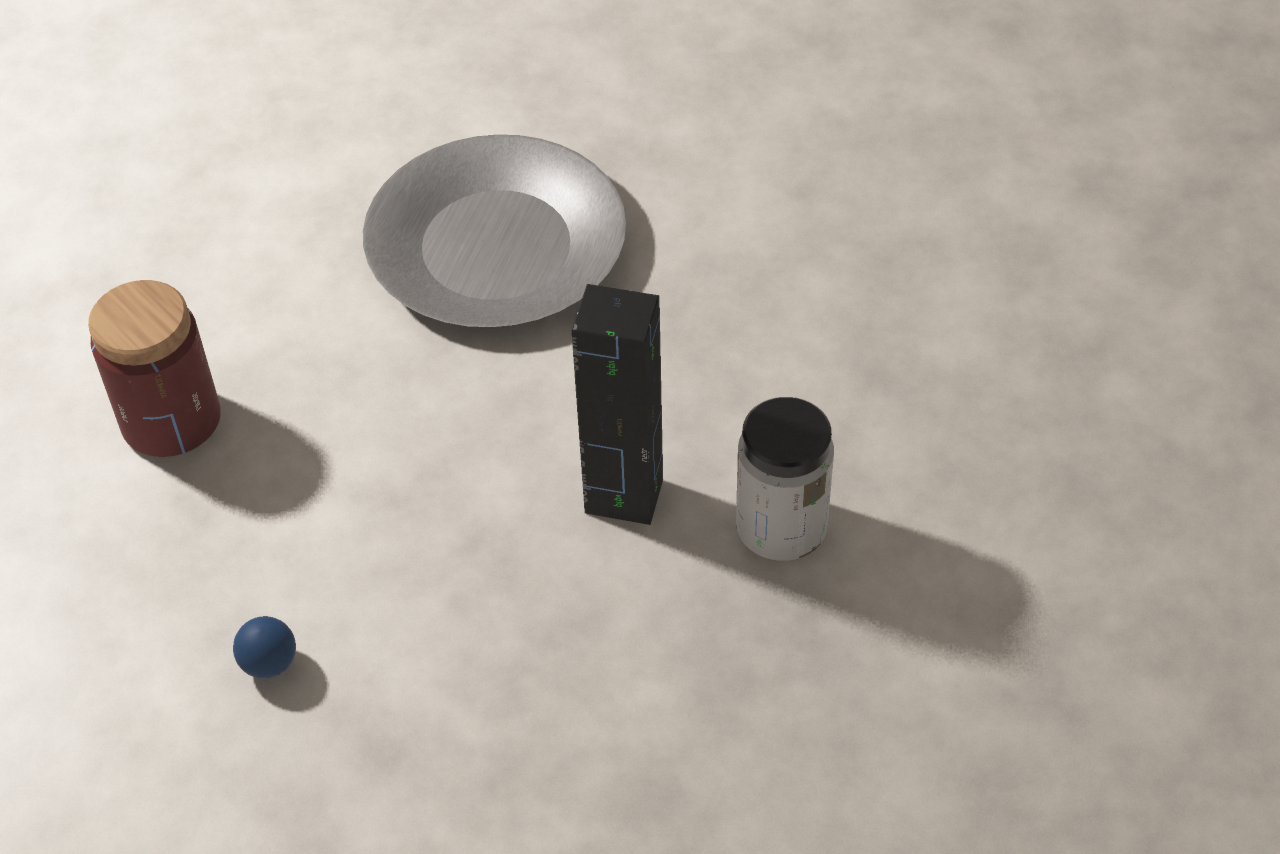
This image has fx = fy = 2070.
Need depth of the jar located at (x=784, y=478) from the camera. 1.29 meters
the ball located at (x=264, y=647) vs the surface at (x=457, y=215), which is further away the surface at (x=457, y=215)
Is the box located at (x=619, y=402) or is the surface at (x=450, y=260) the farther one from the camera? the surface at (x=450, y=260)
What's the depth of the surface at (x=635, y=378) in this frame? 1.26 meters
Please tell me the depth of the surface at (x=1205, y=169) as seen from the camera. 1.57 meters
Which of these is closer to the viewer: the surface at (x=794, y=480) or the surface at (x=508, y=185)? the surface at (x=794, y=480)
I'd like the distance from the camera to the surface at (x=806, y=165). 1.58 meters
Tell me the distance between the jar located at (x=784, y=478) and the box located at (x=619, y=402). 0.11 meters
